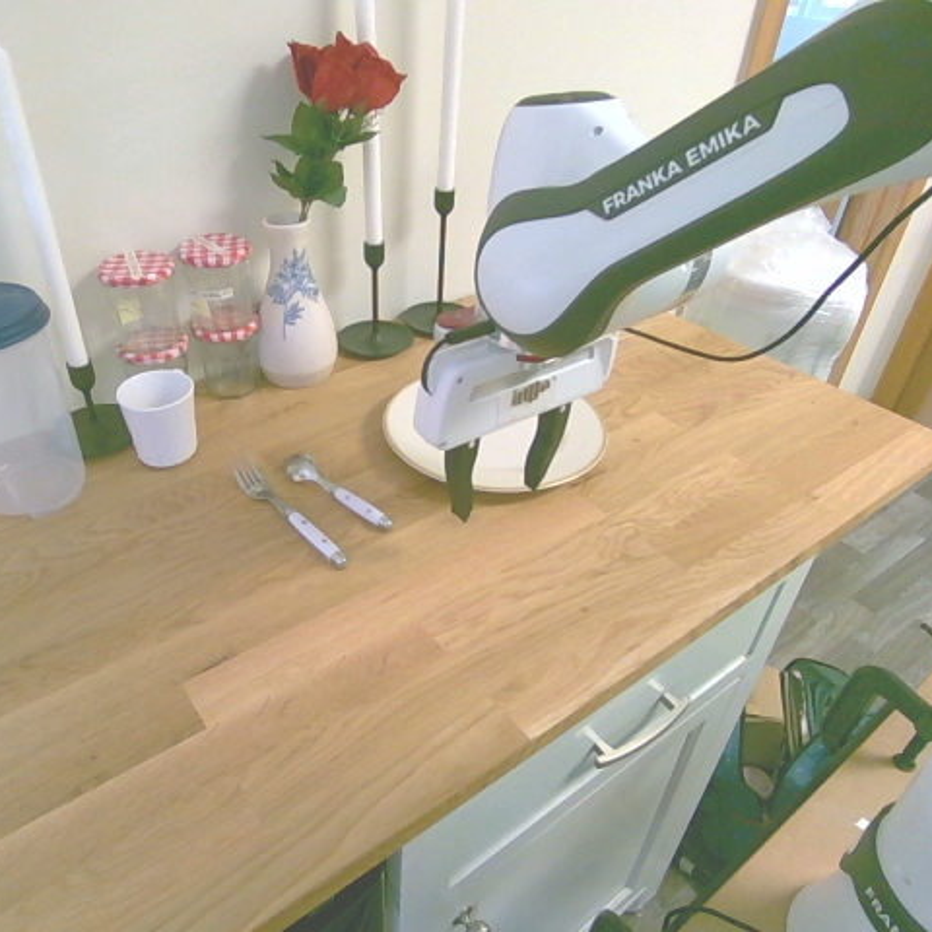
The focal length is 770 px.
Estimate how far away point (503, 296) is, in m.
0.448
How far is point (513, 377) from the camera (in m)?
0.618
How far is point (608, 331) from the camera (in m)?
0.453
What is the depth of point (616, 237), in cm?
39.5
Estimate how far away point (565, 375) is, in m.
0.650
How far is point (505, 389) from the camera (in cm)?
61.6
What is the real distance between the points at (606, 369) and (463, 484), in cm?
16.3
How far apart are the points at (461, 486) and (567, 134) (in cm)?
29.5
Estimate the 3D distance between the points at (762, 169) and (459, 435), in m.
0.311
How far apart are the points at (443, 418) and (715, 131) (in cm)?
28.8
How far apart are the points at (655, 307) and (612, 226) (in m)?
0.093
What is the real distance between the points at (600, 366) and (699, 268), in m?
0.202
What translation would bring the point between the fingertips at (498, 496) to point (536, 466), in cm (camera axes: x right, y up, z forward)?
3.7, 2.7, 0.3
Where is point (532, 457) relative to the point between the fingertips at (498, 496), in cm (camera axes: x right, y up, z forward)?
3.4, 3.7, 0.3
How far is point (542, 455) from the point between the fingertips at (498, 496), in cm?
5.6
